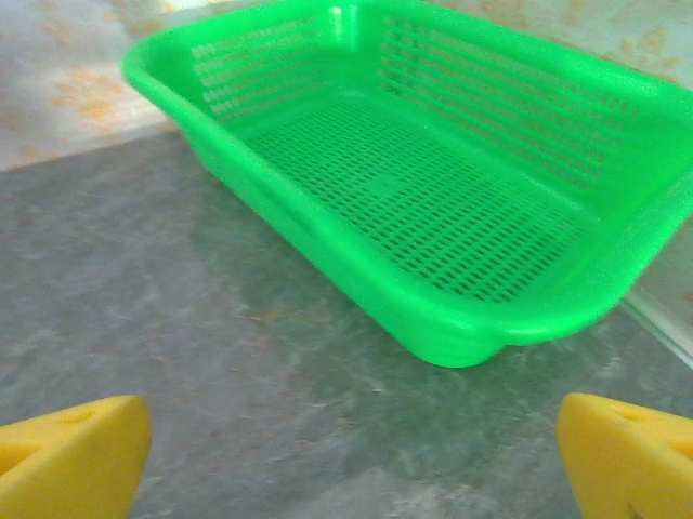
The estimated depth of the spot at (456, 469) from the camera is 8.1 in.
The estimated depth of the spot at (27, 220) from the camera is 13.1 in.
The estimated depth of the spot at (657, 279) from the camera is 12.4 in.
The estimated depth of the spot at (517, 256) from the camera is 11.7 in.
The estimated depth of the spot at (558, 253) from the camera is 11.8 in.
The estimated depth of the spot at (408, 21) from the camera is 15.4 in.
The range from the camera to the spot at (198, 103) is 14.7 in.
